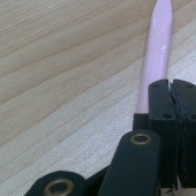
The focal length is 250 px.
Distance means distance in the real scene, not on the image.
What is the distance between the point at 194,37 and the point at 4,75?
0.104 metres

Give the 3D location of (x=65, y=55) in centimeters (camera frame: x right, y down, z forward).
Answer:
(-1.7, -2.3, 14.3)

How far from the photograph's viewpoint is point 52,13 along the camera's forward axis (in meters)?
0.155

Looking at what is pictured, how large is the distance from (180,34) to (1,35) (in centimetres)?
9.9

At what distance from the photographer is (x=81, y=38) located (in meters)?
0.146

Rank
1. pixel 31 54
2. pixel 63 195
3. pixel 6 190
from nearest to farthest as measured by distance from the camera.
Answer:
pixel 63 195
pixel 6 190
pixel 31 54

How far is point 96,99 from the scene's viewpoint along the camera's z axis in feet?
0.427

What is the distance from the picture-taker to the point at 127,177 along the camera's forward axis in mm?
60

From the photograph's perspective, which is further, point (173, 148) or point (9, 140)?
point (9, 140)

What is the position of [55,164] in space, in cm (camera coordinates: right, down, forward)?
(-1.8, 3.0, 12.0)

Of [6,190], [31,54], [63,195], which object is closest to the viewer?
[63,195]

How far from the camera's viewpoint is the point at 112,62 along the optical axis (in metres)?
0.137

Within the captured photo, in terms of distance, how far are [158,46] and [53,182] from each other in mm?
96

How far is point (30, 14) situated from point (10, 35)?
1.7 cm

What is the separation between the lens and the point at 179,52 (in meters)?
0.134

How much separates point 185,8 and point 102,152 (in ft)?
0.322

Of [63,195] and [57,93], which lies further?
[57,93]

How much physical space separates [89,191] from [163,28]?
10.7cm

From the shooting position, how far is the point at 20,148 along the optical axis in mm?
126

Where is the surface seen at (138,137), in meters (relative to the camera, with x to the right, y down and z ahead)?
(0.013, 0.012, 0.076)

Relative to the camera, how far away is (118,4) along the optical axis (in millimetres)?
153

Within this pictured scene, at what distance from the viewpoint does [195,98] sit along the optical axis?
0.288 feet

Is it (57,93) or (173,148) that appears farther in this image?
(57,93)
